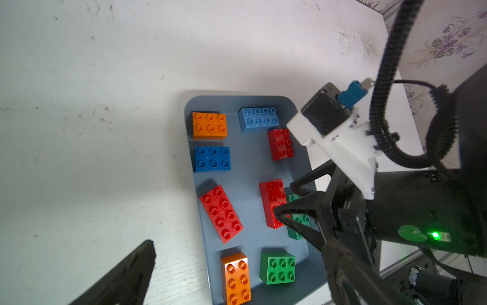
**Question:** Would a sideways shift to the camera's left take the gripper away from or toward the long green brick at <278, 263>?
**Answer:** Away from.

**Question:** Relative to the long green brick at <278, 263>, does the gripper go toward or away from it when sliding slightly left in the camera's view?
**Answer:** Away from.

